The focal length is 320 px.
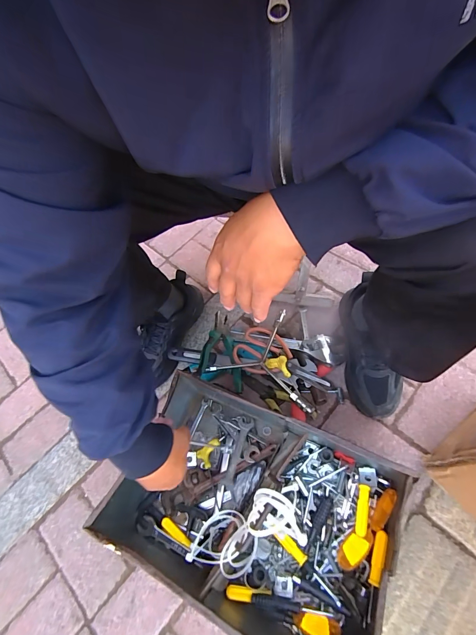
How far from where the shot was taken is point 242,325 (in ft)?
2.593

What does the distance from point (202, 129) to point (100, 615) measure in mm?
742

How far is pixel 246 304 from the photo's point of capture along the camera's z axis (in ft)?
1.248

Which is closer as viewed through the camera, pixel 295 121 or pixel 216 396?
pixel 295 121

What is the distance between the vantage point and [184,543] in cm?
55.4

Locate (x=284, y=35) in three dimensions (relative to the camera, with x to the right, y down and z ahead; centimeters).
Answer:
(2.7, -16.4, 18.8)

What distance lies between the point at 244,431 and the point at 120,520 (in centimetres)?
26.2

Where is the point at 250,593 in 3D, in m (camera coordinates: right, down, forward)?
(0.019, 0.428, 0.501)

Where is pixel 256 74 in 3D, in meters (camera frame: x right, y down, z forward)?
(0.012, -0.151, 0.200)

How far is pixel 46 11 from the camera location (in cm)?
16.5

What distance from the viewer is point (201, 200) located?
490 millimetres

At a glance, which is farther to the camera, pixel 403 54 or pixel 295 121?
pixel 295 121

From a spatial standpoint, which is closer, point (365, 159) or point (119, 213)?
point (365, 159)

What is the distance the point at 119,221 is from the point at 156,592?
0.605 m

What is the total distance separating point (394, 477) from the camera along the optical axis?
54.9 cm

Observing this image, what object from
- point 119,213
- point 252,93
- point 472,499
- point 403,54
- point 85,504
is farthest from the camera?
point 85,504

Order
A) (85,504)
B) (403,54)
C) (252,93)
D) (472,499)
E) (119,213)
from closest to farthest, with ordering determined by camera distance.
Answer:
(403,54), (252,93), (119,213), (472,499), (85,504)

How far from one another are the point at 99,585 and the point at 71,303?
0.548 m

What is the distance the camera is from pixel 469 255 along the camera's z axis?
26.8 cm

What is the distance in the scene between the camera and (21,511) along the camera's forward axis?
25.45 inches

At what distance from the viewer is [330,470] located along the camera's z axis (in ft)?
1.864

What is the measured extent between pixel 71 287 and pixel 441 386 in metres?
0.682

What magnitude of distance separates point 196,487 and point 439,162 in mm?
601
